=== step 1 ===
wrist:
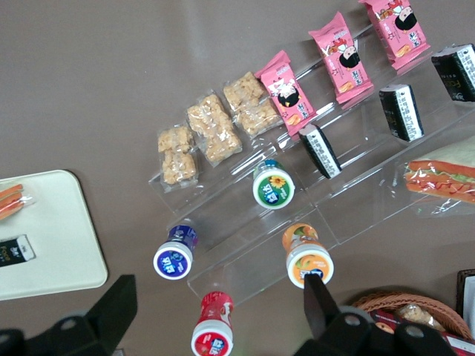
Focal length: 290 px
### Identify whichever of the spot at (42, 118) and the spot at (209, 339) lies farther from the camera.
spot at (42, 118)

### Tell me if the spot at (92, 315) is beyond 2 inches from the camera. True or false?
true

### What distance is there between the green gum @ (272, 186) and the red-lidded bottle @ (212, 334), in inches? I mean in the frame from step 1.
8.3

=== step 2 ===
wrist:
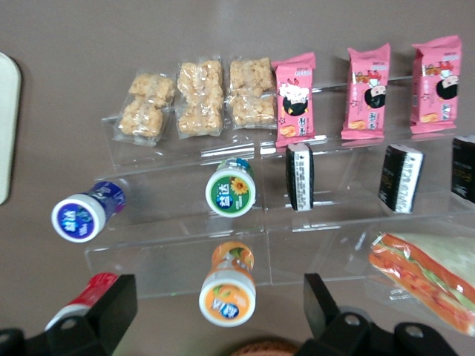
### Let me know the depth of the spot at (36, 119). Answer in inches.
18.7

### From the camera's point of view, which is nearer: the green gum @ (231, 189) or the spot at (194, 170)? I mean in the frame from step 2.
green gum @ (231, 189)

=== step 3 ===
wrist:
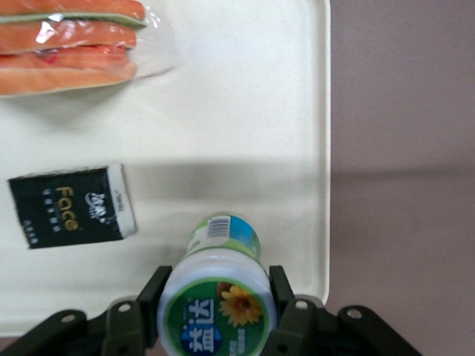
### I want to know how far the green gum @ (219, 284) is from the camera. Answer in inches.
4.8

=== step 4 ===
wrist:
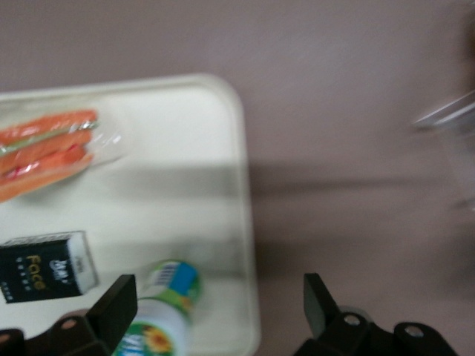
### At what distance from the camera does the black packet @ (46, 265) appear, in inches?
9.5

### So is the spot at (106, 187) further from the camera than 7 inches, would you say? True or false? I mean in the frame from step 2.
true

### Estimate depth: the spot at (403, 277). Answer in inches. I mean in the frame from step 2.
12.1

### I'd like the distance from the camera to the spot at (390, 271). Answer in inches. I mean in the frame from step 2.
12.6

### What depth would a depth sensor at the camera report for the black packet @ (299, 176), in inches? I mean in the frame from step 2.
13.3

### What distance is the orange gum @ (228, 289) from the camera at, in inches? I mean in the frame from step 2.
10.8

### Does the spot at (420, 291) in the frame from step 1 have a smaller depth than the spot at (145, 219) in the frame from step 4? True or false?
false

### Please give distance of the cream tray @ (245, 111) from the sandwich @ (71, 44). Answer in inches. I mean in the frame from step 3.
4.4

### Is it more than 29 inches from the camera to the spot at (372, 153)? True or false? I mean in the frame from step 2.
false

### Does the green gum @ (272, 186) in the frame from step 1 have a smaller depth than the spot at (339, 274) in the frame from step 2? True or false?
true

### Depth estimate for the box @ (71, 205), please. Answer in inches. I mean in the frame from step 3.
7.7

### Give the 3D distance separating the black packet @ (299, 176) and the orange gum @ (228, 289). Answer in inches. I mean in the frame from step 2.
5.9

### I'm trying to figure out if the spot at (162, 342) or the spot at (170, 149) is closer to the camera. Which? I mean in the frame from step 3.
spot at (162, 342)

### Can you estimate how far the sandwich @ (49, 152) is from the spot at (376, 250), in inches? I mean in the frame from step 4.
11.1

